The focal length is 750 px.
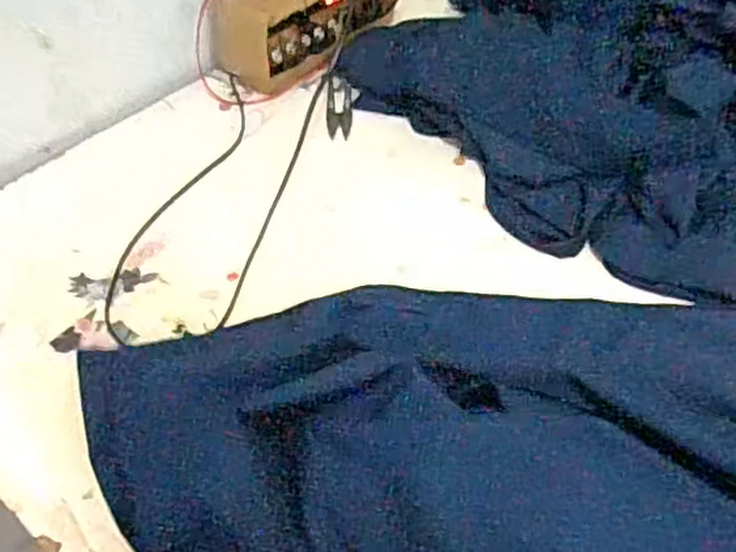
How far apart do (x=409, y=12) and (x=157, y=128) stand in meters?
0.289

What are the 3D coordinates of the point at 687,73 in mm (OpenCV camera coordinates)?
(262, -166, 616)

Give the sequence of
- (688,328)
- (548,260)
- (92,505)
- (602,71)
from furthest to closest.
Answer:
1. (602,71)
2. (548,260)
3. (688,328)
4. (92,505)

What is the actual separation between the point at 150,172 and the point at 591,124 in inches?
14.37

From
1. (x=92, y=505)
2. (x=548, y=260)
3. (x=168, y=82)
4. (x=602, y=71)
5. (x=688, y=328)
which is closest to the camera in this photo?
(x=92, y=505)

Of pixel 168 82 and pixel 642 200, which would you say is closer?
pixel 642 200

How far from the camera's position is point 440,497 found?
40.0 centimetres

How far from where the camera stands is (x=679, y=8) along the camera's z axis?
0.654 meters

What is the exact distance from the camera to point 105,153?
2.090 feet

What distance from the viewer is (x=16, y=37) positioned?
0.569 meters

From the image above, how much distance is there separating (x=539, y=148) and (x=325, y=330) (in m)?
0.259

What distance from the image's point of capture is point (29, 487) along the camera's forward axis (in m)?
0.451

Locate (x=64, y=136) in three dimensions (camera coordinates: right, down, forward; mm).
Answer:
(-257, -118, 635)

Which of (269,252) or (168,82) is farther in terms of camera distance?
(168,82)

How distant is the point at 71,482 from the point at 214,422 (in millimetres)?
109

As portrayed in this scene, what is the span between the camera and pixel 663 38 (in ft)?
2.081

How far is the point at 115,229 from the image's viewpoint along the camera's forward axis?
584mm

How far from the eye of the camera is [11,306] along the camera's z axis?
0.533 meters

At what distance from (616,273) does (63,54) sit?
18.34 inches

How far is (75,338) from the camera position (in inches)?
20.44

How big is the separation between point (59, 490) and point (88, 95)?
1.117 feet

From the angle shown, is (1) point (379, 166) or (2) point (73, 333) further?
(1) point (379, 166)

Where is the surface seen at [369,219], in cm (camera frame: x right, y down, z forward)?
(0.2, -4.4, 59.4)
